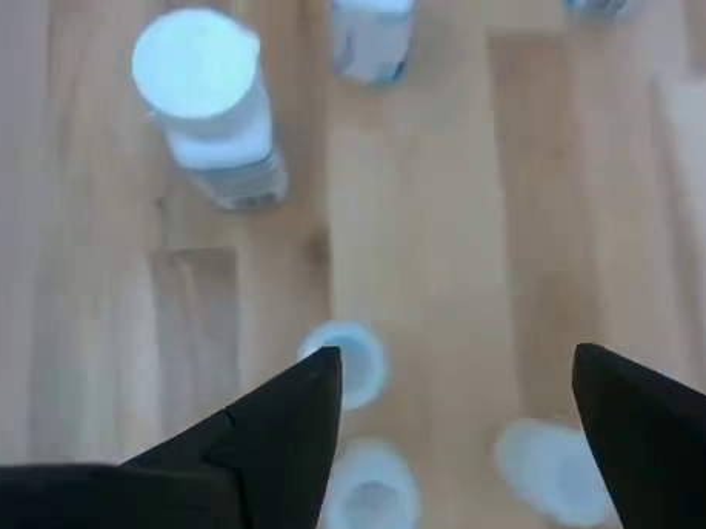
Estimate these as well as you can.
(1) Estimate the gripper-frame move that brings the fingertips to the chunky white bottle @ x=197, y=51.
a. left: 8 centimetres / down: 7 centimetres / forward: 7 centimetres b. right: 8 centimetres / up: 7 centimetres / forward: 7 centimetres c. left: 8 centimetres / up: 7 centimetres / forward: 7 centimetres d. right: 8 centimetres / down: 7 centimetres / forward: 7 centimetres
Solution: c
